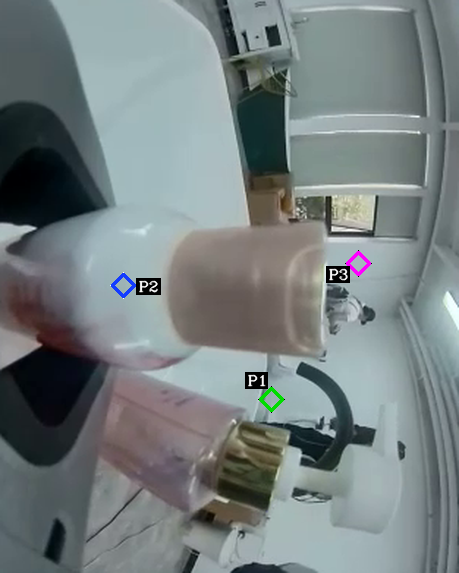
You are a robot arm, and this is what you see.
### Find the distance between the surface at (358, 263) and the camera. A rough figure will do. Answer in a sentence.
In this image, the depth of the surface at (358, 263) is roughly 3.7 m.

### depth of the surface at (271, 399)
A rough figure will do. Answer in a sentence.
The surface at (271, 399) sits 3.2 m from the camera.

